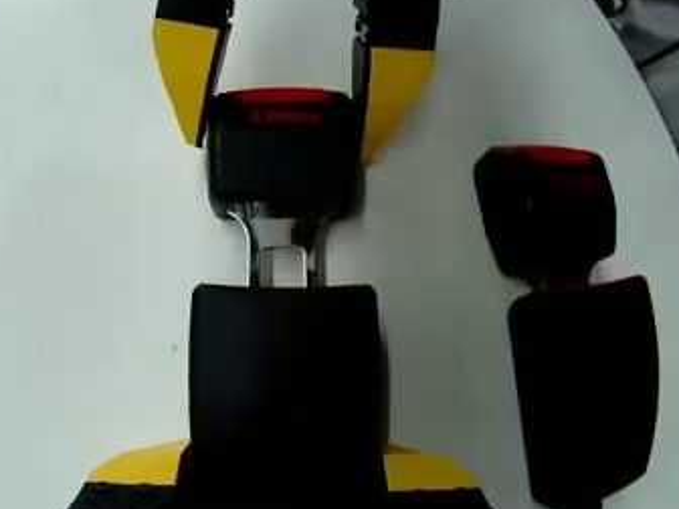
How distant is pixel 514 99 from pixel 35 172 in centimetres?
22.2

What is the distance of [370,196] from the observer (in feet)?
0.521

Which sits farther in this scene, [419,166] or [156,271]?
[419,166]

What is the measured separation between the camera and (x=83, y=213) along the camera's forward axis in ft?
0.474

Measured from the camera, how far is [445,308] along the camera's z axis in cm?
14.8

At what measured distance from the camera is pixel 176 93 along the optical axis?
12.2 centimetres

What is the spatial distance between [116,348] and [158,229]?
4.6 centimetres

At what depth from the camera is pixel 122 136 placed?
15.7 centimetres

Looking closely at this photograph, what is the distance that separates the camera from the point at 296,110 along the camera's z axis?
5.28 inches

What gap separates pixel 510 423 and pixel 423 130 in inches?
4.71

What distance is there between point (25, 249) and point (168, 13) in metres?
0.109

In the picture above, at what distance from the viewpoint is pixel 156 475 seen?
8.0 centimetres

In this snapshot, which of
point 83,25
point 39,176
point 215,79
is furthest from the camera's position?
point 83,25

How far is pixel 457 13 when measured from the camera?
0.666ft

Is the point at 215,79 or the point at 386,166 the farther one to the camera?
the point at 386,166

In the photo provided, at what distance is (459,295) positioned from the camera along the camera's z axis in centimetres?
15.0

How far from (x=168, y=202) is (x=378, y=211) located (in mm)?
78

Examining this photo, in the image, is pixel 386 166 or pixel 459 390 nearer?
pixel 459 390

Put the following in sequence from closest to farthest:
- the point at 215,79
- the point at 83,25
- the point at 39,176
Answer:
the point at 215,79, the point at 39,176, the point at 83,25

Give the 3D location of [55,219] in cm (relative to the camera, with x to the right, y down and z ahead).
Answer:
(-11.2, -1.4, 14.2)

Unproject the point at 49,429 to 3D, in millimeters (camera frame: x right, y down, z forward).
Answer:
(-100, 64, 117)

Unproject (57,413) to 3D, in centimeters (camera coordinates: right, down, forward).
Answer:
(-9.7, 5.8, 12.0)

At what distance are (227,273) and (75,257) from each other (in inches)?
2.37
